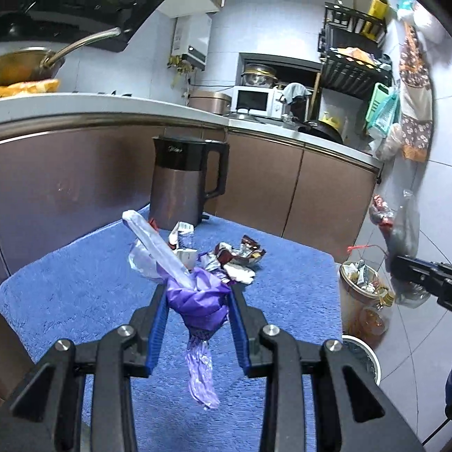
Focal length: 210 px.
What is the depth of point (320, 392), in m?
0.05
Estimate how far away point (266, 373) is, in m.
0.06
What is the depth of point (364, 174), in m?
0.85
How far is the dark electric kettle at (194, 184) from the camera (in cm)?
55.8
